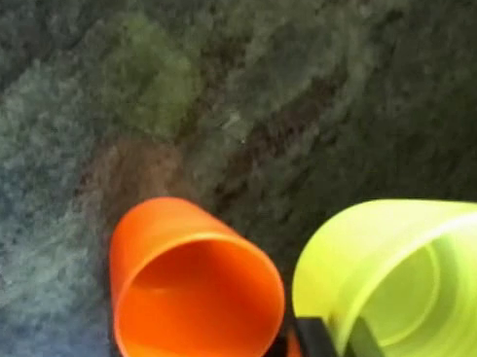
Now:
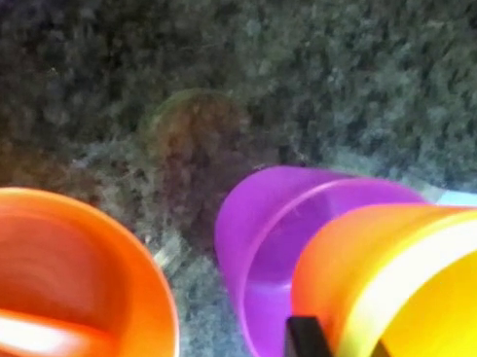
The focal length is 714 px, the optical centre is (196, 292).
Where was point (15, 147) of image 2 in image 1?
out of view
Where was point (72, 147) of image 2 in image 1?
out of view
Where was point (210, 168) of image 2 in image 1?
out of view
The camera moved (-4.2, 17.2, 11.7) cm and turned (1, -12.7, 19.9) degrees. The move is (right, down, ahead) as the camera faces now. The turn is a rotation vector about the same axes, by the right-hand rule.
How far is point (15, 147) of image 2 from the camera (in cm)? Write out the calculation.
Match in image 1: out of view, so can't triangulate
Depth by eye ≈ 27.9 cm
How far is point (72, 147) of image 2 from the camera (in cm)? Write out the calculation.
Match in image 1: out of view, so can't triangulate
Depth by eye ≈ 28.3 cm
